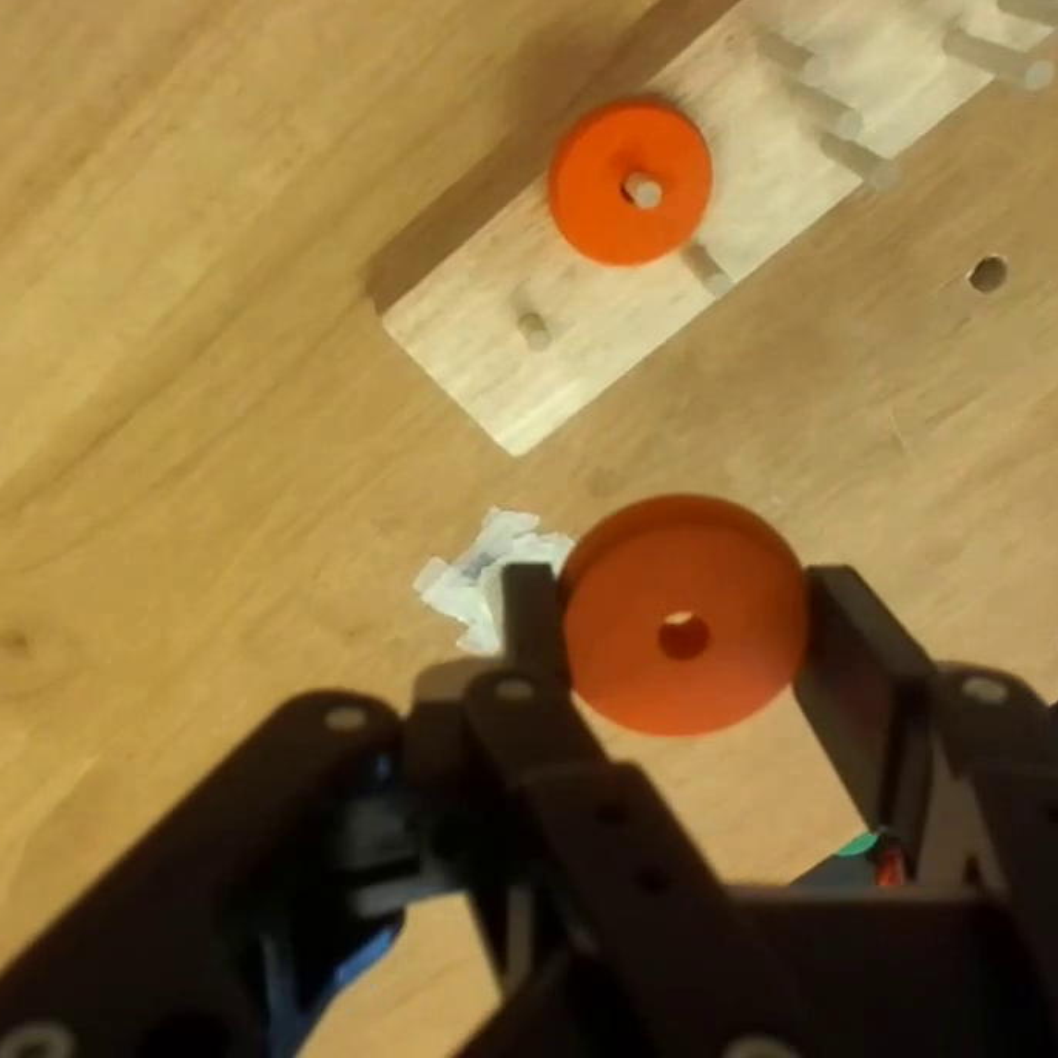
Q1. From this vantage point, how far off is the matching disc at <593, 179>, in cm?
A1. Around 25.2 centimeters.

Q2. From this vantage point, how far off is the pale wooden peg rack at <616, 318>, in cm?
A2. Around 28.0 centimeters.

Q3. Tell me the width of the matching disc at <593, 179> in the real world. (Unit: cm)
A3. My estimate is 3.7 centimeters.

